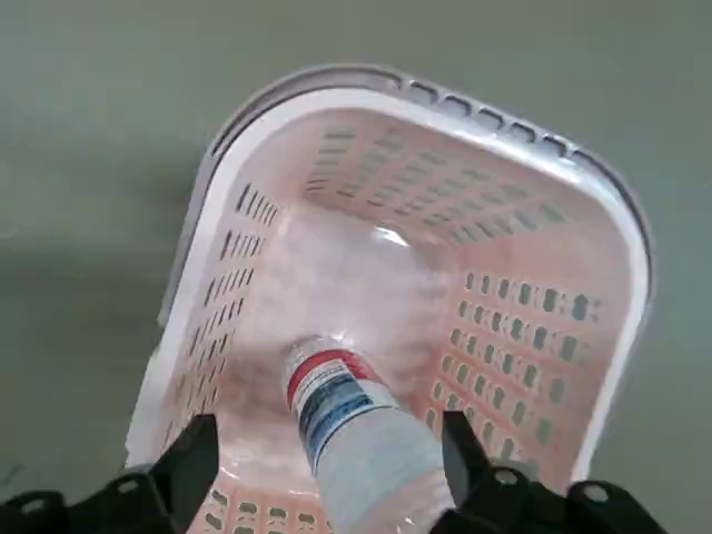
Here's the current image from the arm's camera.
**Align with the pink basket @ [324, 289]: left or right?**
I'd say left.

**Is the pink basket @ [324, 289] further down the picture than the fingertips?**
No.

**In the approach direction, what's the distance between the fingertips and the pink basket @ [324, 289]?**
It's 0.183 m.

